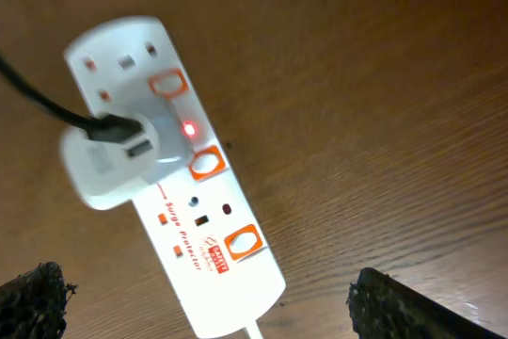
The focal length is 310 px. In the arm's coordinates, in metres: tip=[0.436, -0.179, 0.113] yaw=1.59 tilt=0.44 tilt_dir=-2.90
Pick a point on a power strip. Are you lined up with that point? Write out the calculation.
Power strip: at (198, 219)
Where the gripper would land: (227, 226)
Gap right in the image ≈ -0.017 m
Gap up in the image ≈ 0.003 m
Image right, in the arm's axes = (cos(yaw), sin(yaw)) = (cos(1.59), sin(1.59)) = (-0.019, 1.000)
Image up, in the arm's axes = (-sin(yaw), cos(yaw)) = (-1.000, -0.019)
Move = gap right · image right + gap up · image up = -0.017 · (-0.019, 1.000) + 0.003 · (-1.000, -0.019) = (-0.003, -0.017) m
Goal = tip + move = (0.436, -0.179) + (-0.003, -0.017) = (0.433, -0.196) m
Distance to move = √((-0.003)² + (-0.017)²) = 0.017 m
Lined up (within 0.02 m)? 0.017 < 0.02, so yes
